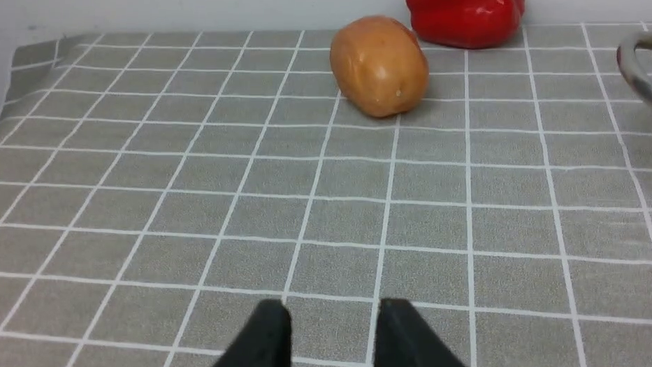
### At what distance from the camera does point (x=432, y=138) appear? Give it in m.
That's 0.41 metres.

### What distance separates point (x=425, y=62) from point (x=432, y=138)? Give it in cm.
It's about 5 centimetres.

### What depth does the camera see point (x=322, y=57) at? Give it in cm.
52 centimetres.

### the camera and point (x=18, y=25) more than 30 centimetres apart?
yes

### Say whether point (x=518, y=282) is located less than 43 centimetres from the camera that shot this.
yes

